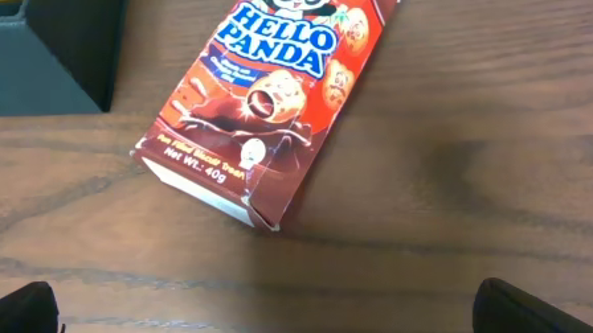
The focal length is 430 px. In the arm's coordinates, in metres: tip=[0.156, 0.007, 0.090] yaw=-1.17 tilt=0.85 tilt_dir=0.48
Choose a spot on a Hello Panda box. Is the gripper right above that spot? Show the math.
Hello Panda box: at (228, 146)
Spot straight below the gripper: (278, 330)
Offset right in the image ≈ -0.018 m
Offset up in the image ≈ 0.070 m
Image right, in the arm's axes = (cos(yaw), sin(yaw)) = (cos(-1.17), sin(-1.17)) = (0.390, -0.921)
Image up, in the arm's axes = (-sin(yaw), cos(yaw)) = (0.921, 0.390)
Move = offset right × image right + offset up × image up = -0.018 × (0.390, -0.921) + 0.070 × (0.921, 0.390) = (0.057, 0.044) m
New position = tip + move = (0.156, 0.007) + (0.057, 0.044) = (0.213, 0.051) m
Length of the move = √(0.057² + 0.044²) = 0.072 m
Lined up (within 0.02 m)? 0.072 ≥ 0.02, so no
